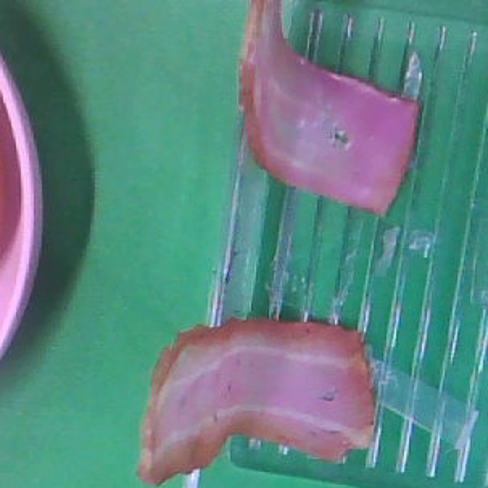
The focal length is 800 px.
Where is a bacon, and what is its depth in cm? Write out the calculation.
Position in the image: (332, 136)
Edge pixels: (270, 171), (340, 76)
Size in the image = sqrt((340 - 270)**2 + (171 - 76)**2) = 118 px
Actual size ~ 4.2 cm
Distance from the camera = focal length * actual size / size in the image = 800 * 4.2 / 118 = 28.5 cm
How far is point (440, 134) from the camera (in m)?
0.289
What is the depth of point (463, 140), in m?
0.289
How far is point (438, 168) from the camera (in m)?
0.290
